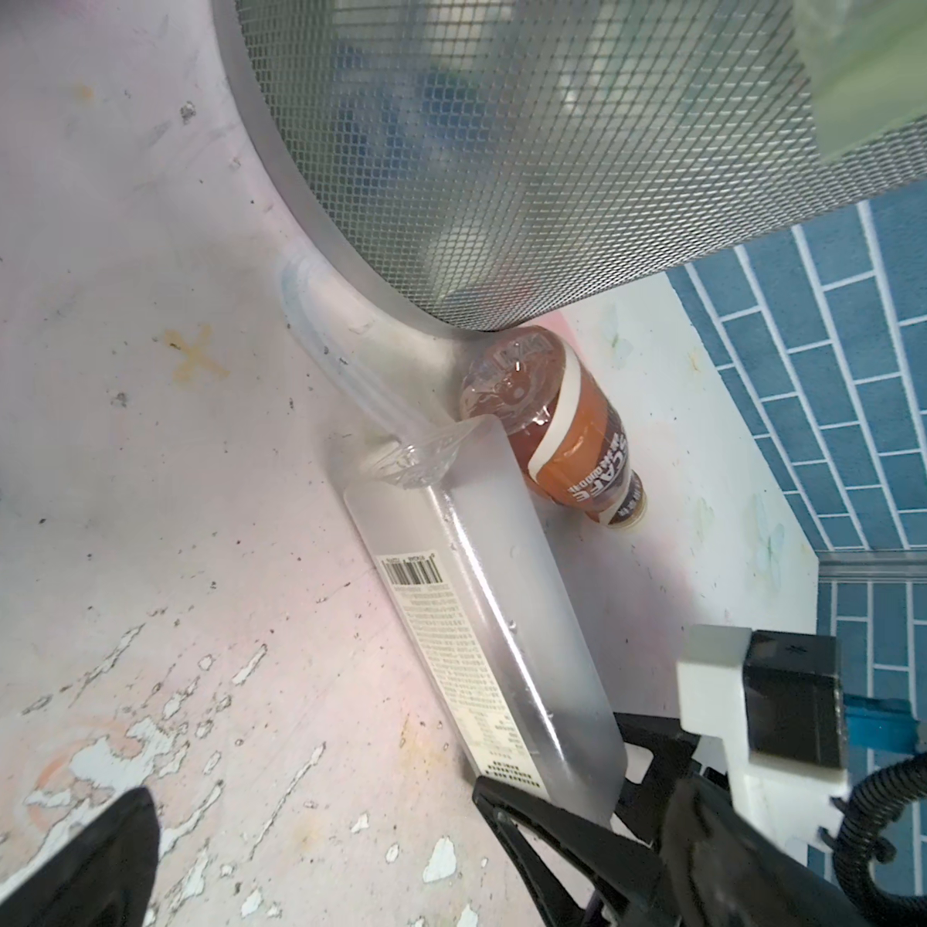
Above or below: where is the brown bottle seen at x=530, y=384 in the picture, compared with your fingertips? above
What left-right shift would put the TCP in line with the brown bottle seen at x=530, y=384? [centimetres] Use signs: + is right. 5.5
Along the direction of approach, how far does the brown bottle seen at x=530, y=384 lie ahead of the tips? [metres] 0.161
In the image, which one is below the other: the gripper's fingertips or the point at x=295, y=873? the point at x=295, y=873
